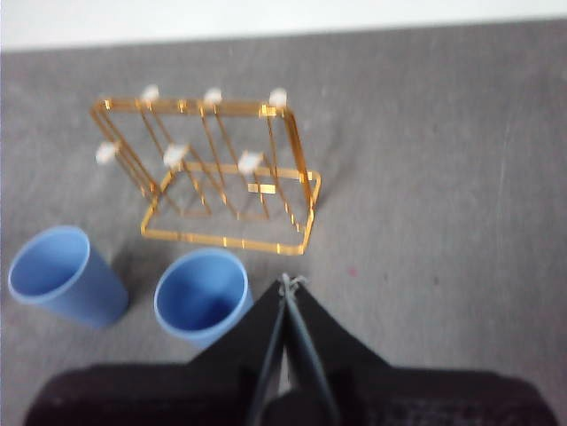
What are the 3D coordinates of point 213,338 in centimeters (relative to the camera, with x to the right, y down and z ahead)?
(-6.7, 11.1, 35.0)

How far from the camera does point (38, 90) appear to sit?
789 mm

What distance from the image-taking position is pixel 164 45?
32.18 inches

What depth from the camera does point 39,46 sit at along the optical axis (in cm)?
90.7

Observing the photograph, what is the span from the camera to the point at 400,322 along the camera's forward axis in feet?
1.344

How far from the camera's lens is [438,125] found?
0.560 meters

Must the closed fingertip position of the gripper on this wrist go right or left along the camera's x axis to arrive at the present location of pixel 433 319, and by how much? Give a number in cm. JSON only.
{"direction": "right", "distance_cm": 14.5}

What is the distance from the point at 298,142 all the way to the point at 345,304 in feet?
0.591

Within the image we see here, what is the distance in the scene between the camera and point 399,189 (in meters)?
0.508

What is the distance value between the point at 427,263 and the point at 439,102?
269mm

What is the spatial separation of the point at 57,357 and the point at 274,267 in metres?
0.260

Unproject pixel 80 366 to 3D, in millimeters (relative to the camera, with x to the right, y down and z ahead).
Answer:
(-229, 169, 436)

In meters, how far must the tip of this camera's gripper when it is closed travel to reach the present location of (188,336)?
0.235

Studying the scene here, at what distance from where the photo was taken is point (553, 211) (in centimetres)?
45.5

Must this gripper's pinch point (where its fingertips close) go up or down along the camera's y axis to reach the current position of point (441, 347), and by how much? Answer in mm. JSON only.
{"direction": "down", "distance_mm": 106}

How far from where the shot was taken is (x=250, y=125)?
62.7 centimetres

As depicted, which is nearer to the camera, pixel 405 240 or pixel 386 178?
pixel 405 240

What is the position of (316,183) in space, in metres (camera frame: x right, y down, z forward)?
(0.035, -0.038, 0.535)

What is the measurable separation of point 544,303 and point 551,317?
0.014 m

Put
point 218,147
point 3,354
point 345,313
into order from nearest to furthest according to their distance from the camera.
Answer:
point 345,313
point 3,354
point 218,147

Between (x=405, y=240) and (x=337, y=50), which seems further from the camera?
(x=337, y=50)

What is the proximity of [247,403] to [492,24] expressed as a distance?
2.584ft

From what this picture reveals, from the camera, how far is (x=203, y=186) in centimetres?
56.9

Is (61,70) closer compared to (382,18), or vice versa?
(382,18)

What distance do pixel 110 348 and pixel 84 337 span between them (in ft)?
0.123

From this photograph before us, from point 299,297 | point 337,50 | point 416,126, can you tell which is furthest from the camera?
point 337,50

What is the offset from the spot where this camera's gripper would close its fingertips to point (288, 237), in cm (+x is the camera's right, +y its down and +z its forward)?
(-0.3, 0.6, 36.0)
